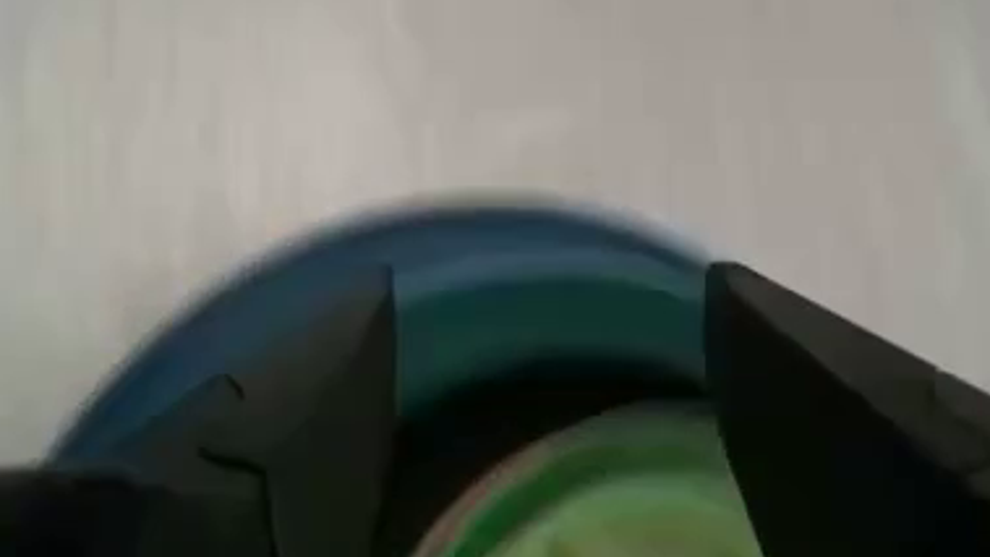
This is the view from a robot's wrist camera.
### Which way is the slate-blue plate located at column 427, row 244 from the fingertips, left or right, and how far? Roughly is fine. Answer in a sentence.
The lateral offset of the slate-blue plate located at column 427, row 244 from the gripper fingertips is 3 cm to the left.

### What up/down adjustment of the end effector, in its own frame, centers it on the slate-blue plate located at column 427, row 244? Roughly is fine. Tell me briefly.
Move 5 cm down.

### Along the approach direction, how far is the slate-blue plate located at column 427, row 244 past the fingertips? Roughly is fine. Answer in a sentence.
In the pointing direction, the distance still to close between the jaws and the slate-blue plate located at column 427, row 244 is 12 cm.

